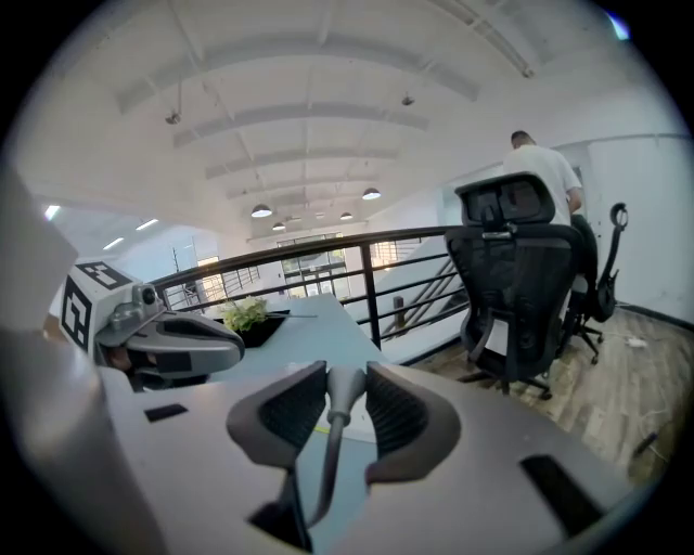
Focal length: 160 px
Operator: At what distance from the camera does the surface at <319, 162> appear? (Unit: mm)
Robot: 4062mm
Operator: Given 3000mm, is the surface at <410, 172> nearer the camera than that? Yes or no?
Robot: no
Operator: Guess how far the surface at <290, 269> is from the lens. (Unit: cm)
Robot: 697.9cm
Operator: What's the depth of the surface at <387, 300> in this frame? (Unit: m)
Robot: 2.766m
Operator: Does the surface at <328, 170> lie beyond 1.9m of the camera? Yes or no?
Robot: yes
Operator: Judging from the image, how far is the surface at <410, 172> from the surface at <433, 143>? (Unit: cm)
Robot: 114.7cm
